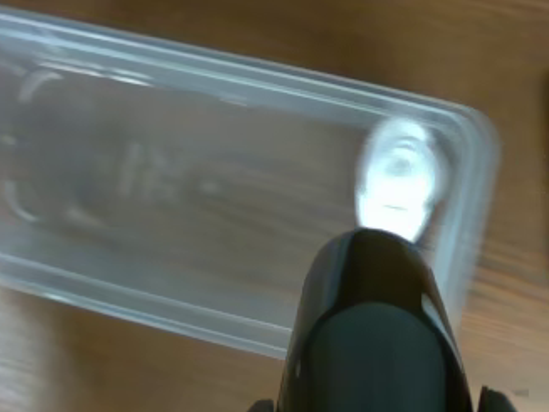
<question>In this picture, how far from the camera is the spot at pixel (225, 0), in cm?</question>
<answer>36.7 centimetres</answer>
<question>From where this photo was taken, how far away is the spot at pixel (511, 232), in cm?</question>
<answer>32.4 centimetres</answer>
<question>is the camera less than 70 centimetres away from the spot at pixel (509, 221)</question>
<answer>yes</answer>
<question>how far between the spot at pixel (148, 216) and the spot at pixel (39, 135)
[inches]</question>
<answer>3.8 inches</answer>
